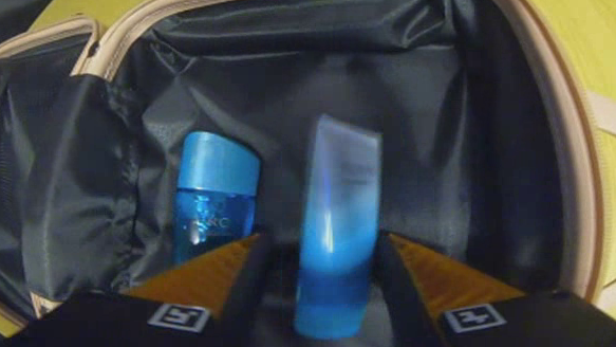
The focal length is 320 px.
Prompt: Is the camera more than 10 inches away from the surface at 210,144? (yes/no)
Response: no

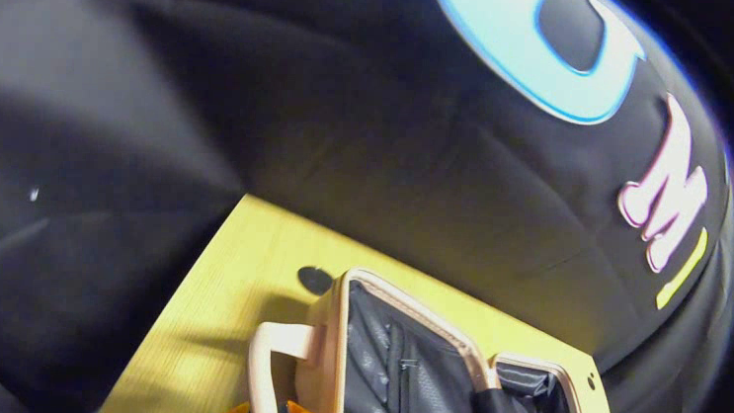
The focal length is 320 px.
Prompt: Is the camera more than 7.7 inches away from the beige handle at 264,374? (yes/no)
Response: no

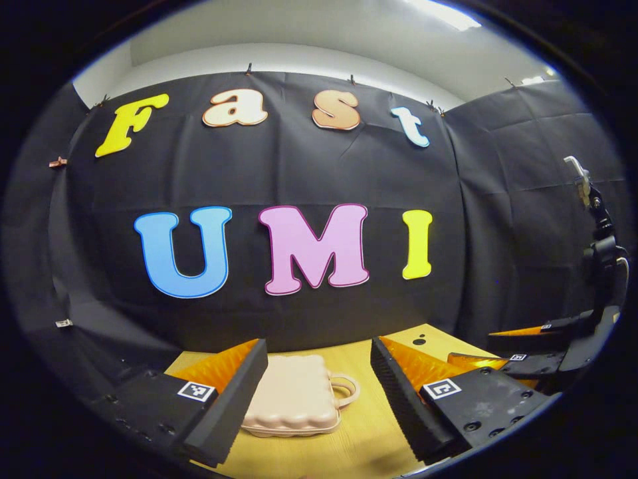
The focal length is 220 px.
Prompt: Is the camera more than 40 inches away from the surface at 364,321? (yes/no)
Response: no

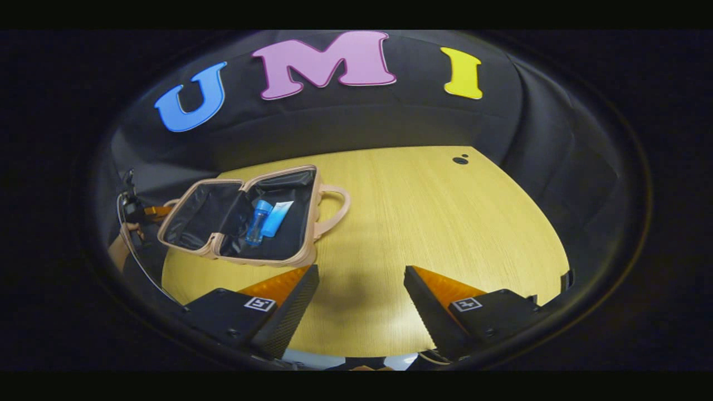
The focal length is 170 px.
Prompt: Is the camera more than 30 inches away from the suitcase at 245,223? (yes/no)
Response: no

